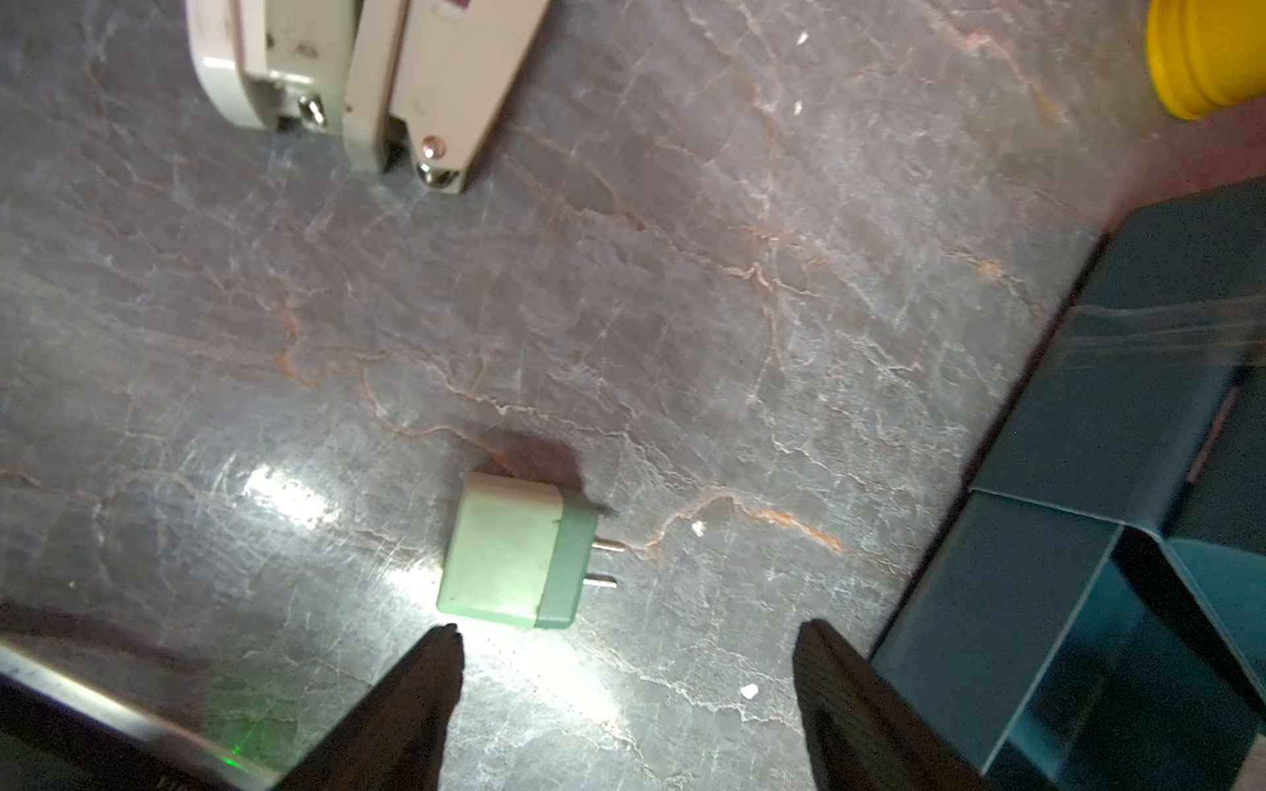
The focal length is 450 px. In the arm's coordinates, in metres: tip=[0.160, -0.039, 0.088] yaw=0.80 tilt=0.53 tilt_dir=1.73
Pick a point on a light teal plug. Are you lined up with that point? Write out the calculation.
Light teal plug: at (516, 561)
Where the gripper would land: (572, 544)
Gap right in the image ≈ -0.018 m
Gap up in the image ≈ -0.003 m
Image right, in the arm's axes = (cos(yaw), sin(yaw)) = (cos(0.80), sin(0.80)) = (0.697, 0.717)
Image up, in the arm's axes = (-sin(yaw), cos(yaw)) = (-0.717, 0.697)
Move = gap right * image right + gap up * image up = -0.018 * (0.697, 0.717) + (-0.003) * (-0.717, 0.697) = (-0.010, -0.015) m
Target = tip + move = (0.160, -0.039) + (-0.010, -0.015) = (0.150, -0.054) m
Distance to move = sqrt((-0.010)^2 + (-0.015)^2) = 0.018 m
Lined up (within 0.02 m)? 0.018 < 0.02, so yes
